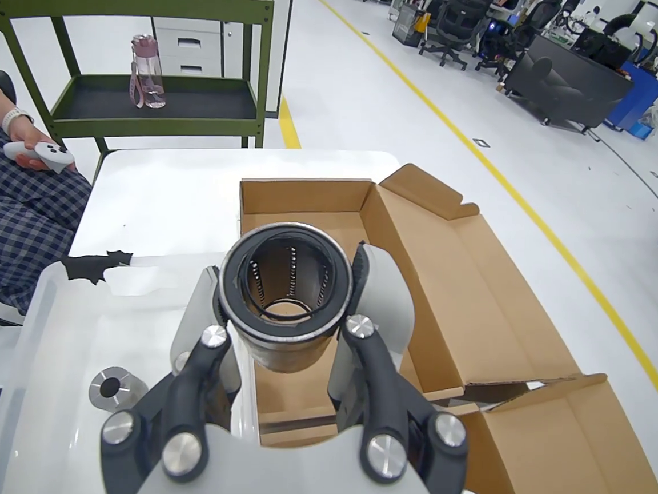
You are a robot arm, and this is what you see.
### For a two-finger grasp, how wide is the bottle seen at (x=144, y=48)? I need it in mm. Use a full sentence.
From the image, the width of the bottle seen at (x=144, y=48) is estimated at 95 mm.

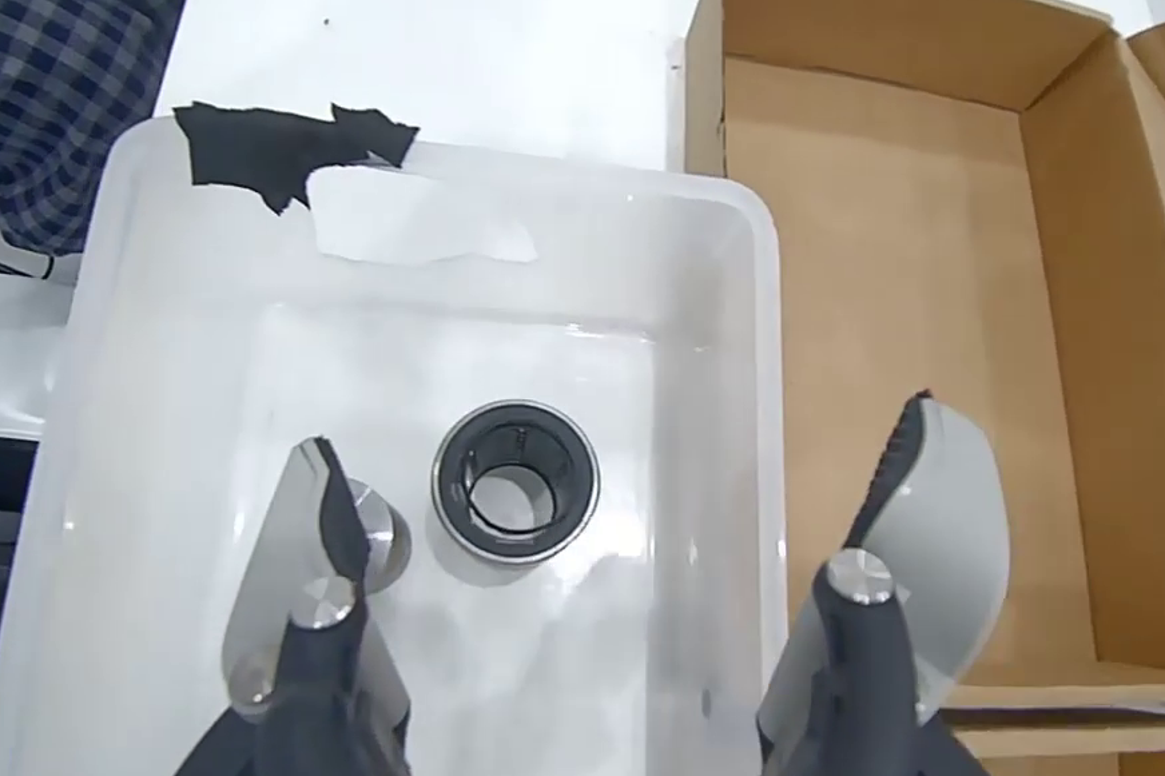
### For a two-finger grasp, how wide is the cylindrical bearing seen at (x=529, y=450)? I need it in mm. Use a full sentence.
From the image, the width of the cylindrical bearing seen at (x=529, y=450) is estimated at 51 mm.

